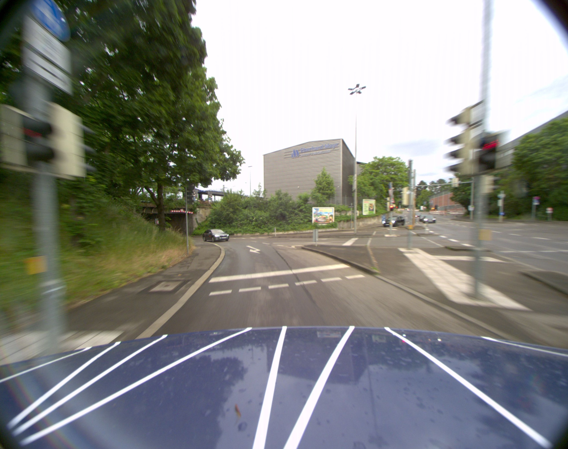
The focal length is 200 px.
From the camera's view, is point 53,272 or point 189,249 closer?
point 53,272

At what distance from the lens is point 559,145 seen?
2818cm

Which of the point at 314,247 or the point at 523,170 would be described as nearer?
the point at 314,247

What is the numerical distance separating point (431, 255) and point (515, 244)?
669 centimetres

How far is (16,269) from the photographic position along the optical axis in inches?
175

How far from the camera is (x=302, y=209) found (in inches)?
1344

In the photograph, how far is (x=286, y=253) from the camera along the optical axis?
1112 centimetres

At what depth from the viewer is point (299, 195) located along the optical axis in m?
43.0

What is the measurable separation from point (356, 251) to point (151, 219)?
45.2 meters

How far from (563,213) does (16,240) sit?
51.5 metres

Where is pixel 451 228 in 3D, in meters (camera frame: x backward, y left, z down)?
(-23.72, -19.76, 0.24)

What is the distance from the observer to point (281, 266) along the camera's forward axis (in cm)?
831

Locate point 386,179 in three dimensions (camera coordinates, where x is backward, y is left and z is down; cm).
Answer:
(-4257, -2170, -1014)

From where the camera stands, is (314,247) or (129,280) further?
(314,247)

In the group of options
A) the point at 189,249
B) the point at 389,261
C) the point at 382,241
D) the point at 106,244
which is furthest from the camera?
the point at 382,241

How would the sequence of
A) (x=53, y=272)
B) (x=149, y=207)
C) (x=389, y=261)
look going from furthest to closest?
(x=149, y=207) → (x=389, y=261) → (x=53, y=272)

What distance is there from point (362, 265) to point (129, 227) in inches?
492

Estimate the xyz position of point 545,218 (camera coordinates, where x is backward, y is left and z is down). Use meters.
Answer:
(-31.32, -40.93, -1.25)

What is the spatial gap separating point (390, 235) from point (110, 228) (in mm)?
19770

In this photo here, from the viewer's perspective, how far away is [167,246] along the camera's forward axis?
10.9 m

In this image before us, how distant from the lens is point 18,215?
577 centimetres

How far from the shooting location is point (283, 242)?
61.8 ft

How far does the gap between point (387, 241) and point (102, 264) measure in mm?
16179
